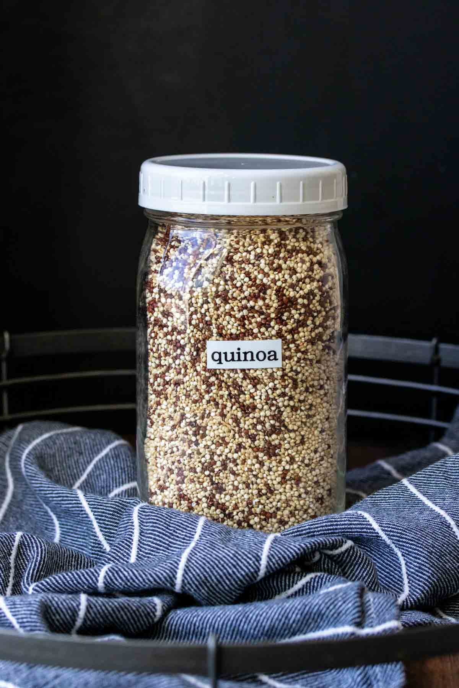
the glass jar at pixel (241, 342) span across: 9.4 centimetres
the quinoa label at pixel (245, 354) span: 3.3 centimetres
which bigger the glass jar at pixel (241, 342) vs the white plastic lid at pixel (242, 184): The glass jar
camera depth of the white plastic lid at pixel (242, 184): 57.9 centimetres
